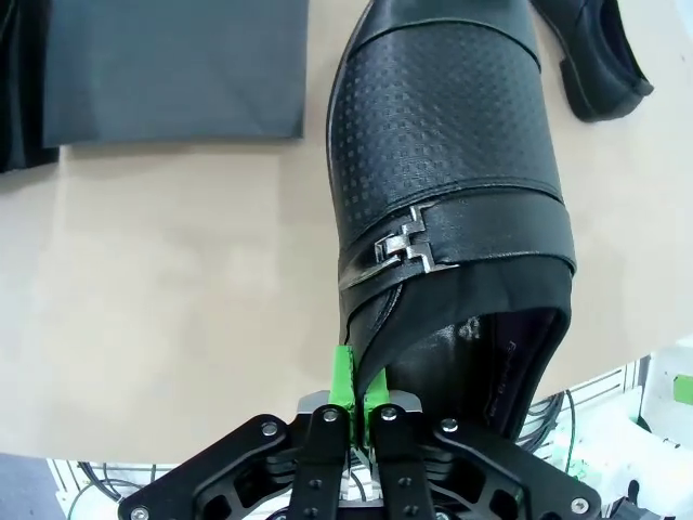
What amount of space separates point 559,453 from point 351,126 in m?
0.683

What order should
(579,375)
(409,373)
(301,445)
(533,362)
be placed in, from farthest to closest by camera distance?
1. (579,375)
2. (409,373)
3. (533,362)
4. (301,445)

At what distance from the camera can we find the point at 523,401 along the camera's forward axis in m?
0.129

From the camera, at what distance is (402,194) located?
0.112m

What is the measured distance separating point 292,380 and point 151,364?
13.1cm

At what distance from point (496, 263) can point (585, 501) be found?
67 mm

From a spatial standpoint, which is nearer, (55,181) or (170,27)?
(170,27)

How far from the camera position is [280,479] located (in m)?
0.099

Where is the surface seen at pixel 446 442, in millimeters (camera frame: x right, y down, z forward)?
(27, 48, 94)

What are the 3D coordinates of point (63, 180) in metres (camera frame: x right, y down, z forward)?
(-0.263, -0.077, 0.293)

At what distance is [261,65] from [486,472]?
10.82 inches

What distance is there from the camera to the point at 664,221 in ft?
1.352

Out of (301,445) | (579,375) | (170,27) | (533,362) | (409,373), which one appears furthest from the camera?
(579,375)

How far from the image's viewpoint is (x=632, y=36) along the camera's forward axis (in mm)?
396

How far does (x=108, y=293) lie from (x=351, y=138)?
0.291 metres

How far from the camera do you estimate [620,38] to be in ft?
0.913

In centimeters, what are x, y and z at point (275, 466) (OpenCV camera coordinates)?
(-1.9, 5.5, 9.6)

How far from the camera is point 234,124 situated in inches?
10.23

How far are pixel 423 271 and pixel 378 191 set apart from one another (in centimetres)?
2.8

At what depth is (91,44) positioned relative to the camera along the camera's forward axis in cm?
22.2

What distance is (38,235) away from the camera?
0.954ft

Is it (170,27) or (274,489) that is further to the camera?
(170,27)

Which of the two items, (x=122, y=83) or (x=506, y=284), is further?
(x=122, y=83)
